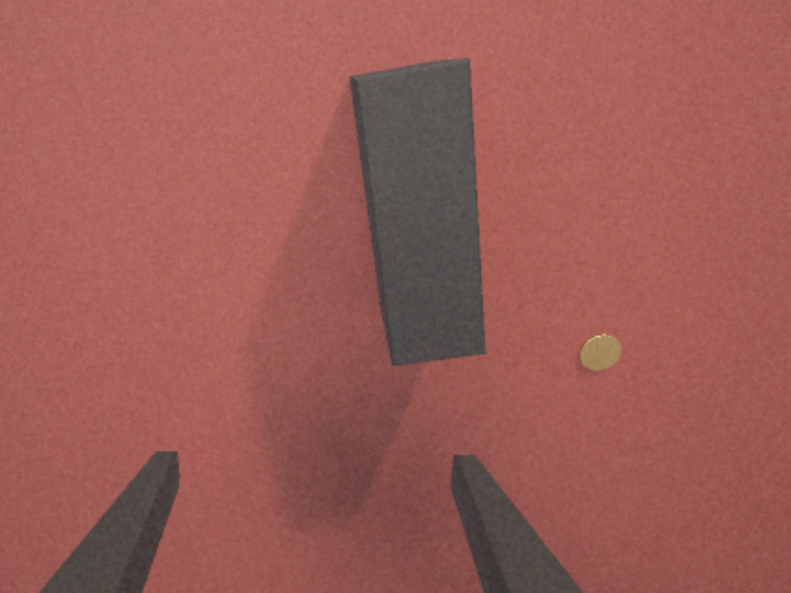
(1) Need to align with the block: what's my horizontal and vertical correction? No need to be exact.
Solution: Right by 34 millimetres, then up by 43 millimetres
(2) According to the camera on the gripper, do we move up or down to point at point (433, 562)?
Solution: Down
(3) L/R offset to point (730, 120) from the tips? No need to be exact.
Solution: Right by 163 millimetres
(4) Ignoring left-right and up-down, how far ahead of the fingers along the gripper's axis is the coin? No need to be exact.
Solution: 127 millimetres
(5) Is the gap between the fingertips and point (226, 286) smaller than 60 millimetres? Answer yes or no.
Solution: No
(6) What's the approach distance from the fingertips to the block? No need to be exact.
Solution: 75 millimetres
